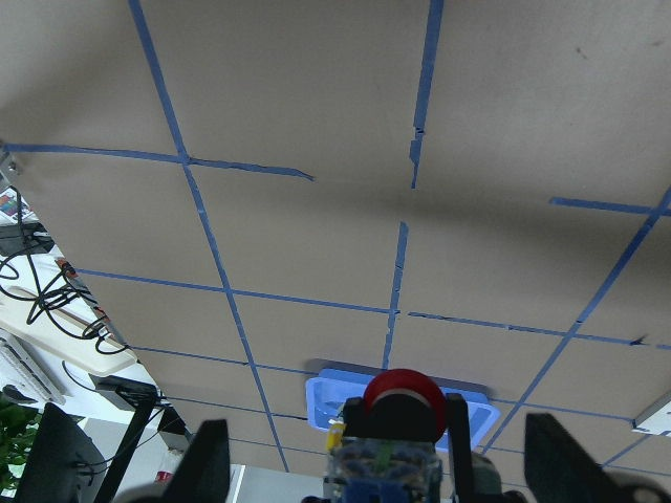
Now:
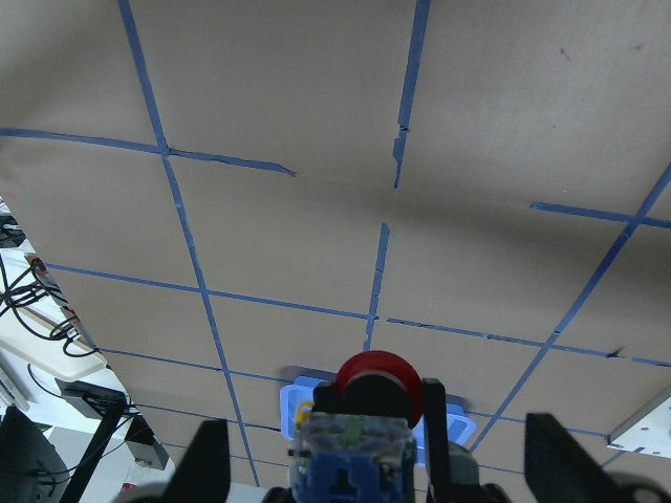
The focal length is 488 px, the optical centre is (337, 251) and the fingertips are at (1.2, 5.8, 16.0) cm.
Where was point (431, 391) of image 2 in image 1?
[454, 406]
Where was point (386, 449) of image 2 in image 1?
[414, 475]
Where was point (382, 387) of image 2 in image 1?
[407, 405]
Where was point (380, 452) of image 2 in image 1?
[409, 478]
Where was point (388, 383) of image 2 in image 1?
[413, 401]
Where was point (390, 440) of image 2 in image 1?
[418, 466]
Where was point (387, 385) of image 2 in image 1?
[412, 403]
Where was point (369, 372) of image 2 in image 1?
[395, 391]
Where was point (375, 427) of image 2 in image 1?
[403, 451]
